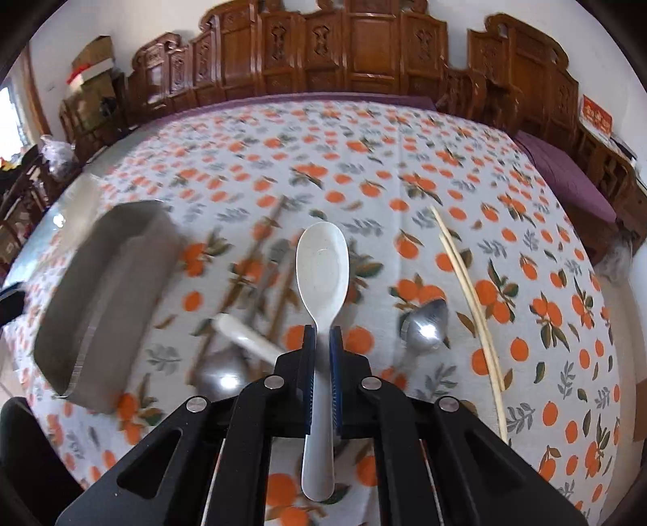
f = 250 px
If I'm looking through this camera, how far away is point (179,290)? [centimeters] A rough figure will do. Use a full sentence. The depth of point (179,290) is 20 cm.
Does the white spoon at (322,266) sit beyond the 20 cm mark from the camera? Return a boolean. False
Quick sanity check: point (405,172) more than 50 cm out from the camera? Return a boolean. False
In this picture, how far from the camera is point (493,374)? [centimeters] A rough figure will do. Use a full sentence. The z-distance from the camera to point (493,374) is 14 cm.
